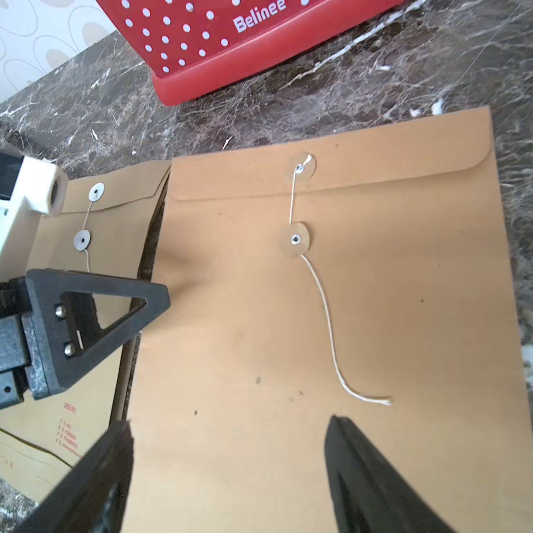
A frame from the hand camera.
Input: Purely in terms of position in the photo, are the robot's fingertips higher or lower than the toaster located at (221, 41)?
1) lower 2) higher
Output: 1) lower
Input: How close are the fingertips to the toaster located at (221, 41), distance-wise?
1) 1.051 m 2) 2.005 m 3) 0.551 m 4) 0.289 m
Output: 4) 0.289 m
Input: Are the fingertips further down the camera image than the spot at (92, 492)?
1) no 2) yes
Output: 1) no
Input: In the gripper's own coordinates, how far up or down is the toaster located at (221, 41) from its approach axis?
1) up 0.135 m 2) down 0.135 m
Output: 1) up 0.135 m
